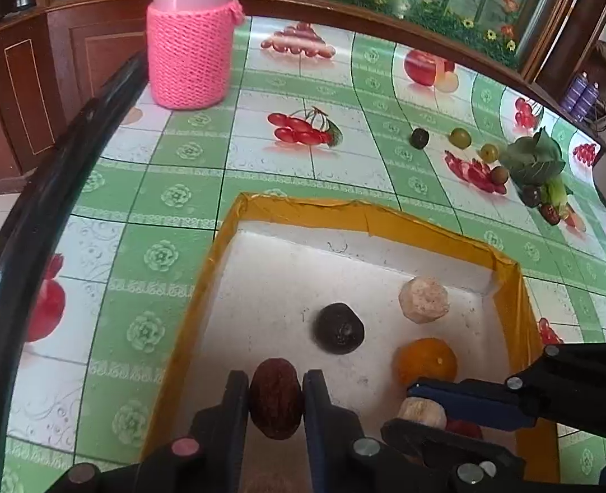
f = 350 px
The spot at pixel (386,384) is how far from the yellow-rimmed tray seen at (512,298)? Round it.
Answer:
10 cm
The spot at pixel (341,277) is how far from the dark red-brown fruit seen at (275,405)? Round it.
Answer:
11 cm
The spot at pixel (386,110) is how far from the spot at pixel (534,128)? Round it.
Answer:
31 cm
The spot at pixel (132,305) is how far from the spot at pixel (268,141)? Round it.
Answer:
18 cm
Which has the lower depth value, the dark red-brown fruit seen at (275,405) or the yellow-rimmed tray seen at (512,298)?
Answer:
the dark red-brown fruit
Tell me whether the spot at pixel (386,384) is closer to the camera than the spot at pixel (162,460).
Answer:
no
